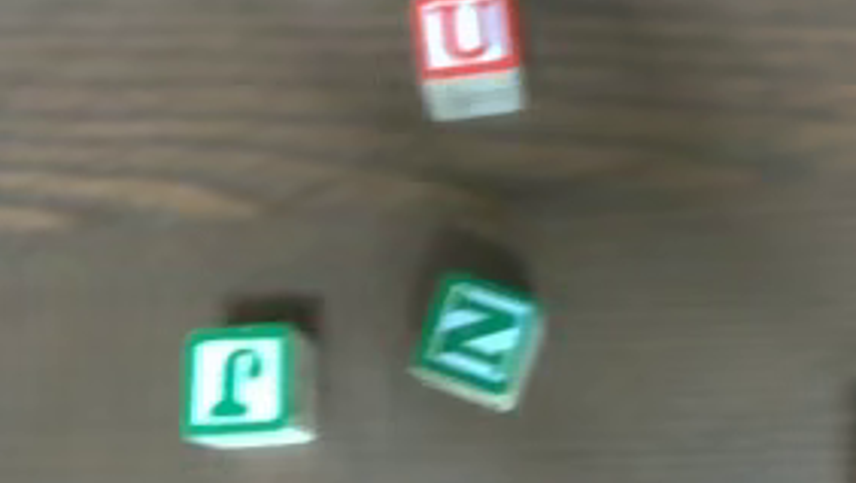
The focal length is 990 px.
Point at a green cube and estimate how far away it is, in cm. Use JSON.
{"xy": [478, 350], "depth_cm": 27.4}
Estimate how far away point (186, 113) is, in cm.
32.9
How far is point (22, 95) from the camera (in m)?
0.33
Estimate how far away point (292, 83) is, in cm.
33.2
